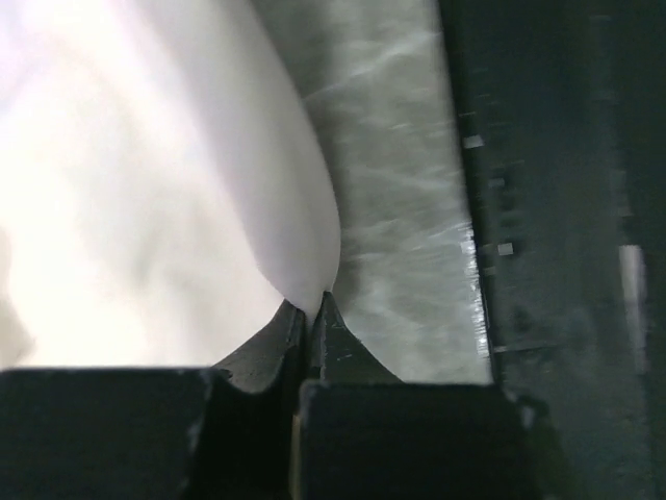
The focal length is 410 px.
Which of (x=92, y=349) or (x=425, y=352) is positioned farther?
(x=92, y=349)

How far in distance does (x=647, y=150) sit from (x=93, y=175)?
27.2 centimetres

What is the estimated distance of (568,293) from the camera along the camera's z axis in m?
0.20

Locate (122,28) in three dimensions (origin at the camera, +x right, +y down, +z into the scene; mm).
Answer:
(-101, -108, 195)

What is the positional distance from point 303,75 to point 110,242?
0.447ft

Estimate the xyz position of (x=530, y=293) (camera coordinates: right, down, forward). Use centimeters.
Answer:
(9.7, 2.0, 19.8)

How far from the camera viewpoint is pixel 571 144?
0.610 ft

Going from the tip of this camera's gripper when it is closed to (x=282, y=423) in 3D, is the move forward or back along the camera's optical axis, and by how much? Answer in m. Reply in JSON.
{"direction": "back", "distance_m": 0.092}

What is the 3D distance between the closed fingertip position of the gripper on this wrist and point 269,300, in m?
0.07

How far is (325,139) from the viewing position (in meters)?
0.20

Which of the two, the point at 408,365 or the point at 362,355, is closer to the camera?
the point at 362,355

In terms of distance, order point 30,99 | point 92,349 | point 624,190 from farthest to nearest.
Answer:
1. point 92,349
2. point 30,99
3. point 624,190

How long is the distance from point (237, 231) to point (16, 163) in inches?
5.19

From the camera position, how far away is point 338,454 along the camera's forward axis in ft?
0.10

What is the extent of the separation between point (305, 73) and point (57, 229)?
0.529 ft

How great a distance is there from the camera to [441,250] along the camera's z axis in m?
0.20

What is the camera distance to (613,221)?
188mm

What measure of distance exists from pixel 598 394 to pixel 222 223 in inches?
8.17

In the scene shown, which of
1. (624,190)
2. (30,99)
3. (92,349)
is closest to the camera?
(624,190)

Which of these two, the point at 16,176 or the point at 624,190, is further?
the point at 16,176

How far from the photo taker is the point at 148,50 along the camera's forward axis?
194mm

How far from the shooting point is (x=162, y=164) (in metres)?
0.21

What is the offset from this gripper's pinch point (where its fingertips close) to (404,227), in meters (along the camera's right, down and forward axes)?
(0.042, -0.030, 0.054)

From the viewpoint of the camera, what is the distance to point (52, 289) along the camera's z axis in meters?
0.23

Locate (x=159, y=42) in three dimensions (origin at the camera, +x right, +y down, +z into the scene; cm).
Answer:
(-8.1, -9.9, 19.0)

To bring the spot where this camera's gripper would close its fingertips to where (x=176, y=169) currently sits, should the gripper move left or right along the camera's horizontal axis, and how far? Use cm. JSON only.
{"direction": "left", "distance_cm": 7.4}

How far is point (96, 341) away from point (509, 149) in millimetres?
245
